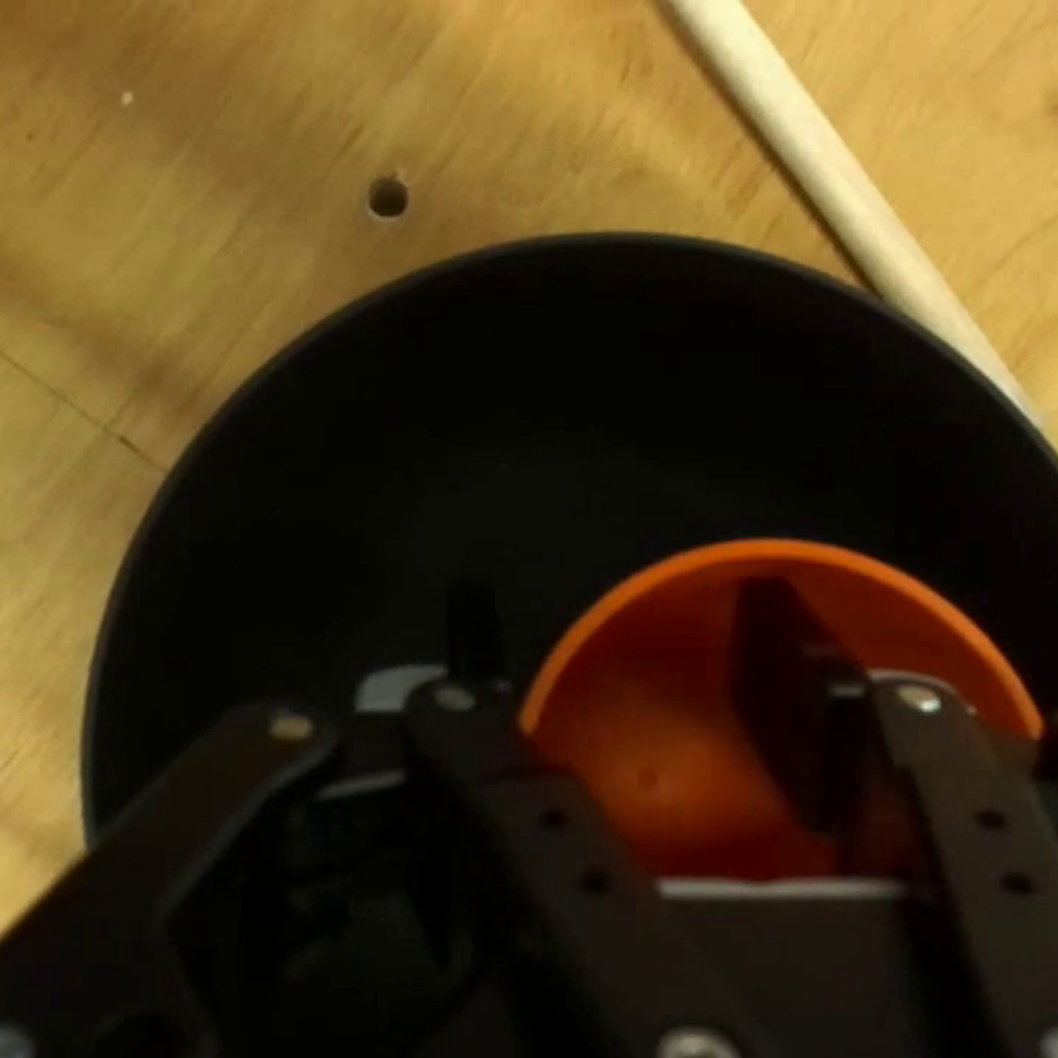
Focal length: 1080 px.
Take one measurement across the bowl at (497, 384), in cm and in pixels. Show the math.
Real span ≈ 14.8 cm
Edges: (123, 562), (1044, 445)
Span in the image = √((1044 − 123)² + (562 − 445)²) = 928 px
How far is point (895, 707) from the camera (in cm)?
12.3
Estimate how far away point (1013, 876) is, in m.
0.09
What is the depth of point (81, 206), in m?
0.25
